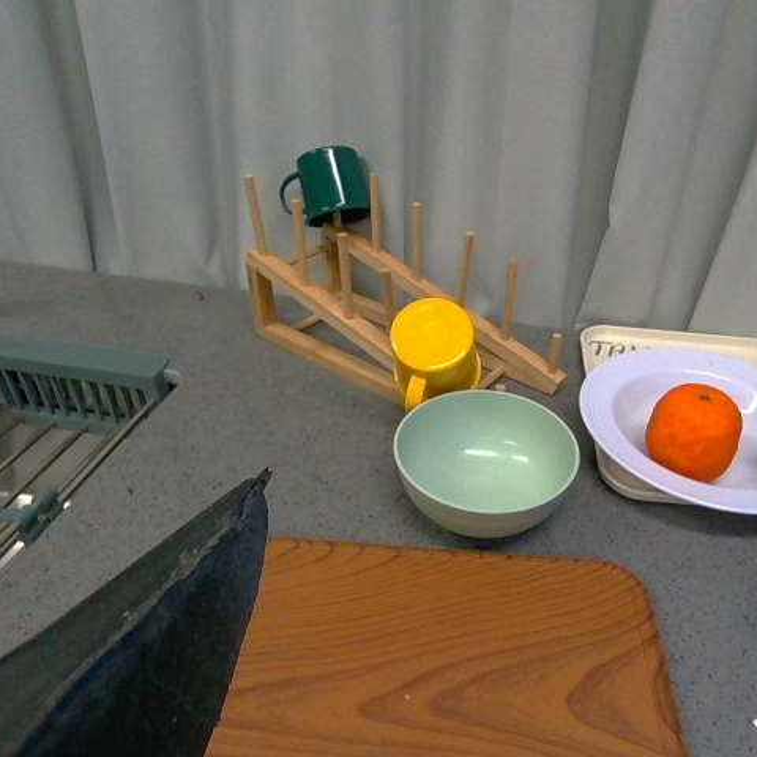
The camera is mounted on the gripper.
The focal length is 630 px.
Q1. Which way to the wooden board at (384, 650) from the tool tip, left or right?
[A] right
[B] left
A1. [B] left

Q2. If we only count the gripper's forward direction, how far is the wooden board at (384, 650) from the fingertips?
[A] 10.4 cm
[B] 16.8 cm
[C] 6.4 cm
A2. [B] 16.8 cm

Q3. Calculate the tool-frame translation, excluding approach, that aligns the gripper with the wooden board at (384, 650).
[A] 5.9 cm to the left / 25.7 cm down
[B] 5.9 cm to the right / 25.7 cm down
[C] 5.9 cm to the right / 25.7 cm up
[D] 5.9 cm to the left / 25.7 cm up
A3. [A] 5.9 cm to the left / 25.7 cm down

